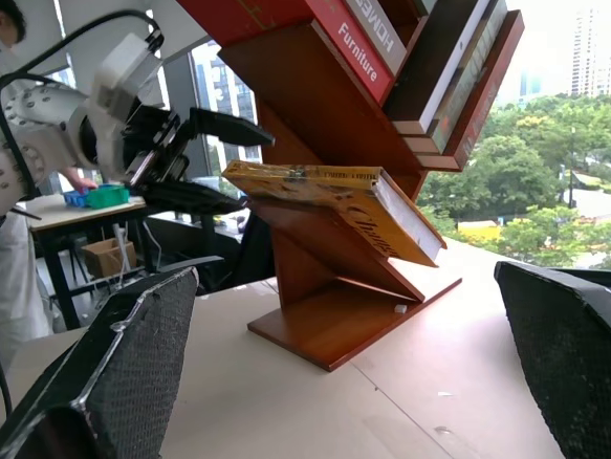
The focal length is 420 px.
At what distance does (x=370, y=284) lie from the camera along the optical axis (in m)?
0.63

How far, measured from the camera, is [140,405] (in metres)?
0.07

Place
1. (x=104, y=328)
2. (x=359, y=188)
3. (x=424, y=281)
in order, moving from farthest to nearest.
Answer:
(x=424, y=281) → (x=359, y=188) → (x=104, y=328)

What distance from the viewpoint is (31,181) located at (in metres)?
0.33

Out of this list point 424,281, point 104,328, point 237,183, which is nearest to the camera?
point 104,328

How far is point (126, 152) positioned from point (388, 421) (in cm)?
32.7

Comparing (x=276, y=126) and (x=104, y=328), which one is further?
(x=276, y=126)

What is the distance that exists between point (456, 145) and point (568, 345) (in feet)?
1.45

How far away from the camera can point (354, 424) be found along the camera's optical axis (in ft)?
1.22

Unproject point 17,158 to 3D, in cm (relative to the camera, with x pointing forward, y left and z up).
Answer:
(31.0, 22.0, 5.4)

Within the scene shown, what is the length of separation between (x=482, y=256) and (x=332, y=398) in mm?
428

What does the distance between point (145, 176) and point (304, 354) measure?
273 millimetres

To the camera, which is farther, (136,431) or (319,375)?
(319,375)

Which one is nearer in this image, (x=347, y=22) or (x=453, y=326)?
(x=347, y=22)

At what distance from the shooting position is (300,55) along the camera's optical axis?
0.40 metres

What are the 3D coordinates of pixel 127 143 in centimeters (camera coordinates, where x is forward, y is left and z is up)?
(32.8, 14.3, 6.9)

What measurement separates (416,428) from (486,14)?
0.44 m

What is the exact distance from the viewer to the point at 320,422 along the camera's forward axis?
14.95 inches

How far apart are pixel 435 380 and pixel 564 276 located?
37.3 cm

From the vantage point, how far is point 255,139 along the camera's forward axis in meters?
0.37

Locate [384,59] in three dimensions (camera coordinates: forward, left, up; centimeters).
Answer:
(41.7, -8.0, 17.4)

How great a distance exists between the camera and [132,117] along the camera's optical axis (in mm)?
322

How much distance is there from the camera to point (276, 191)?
457 millimetres
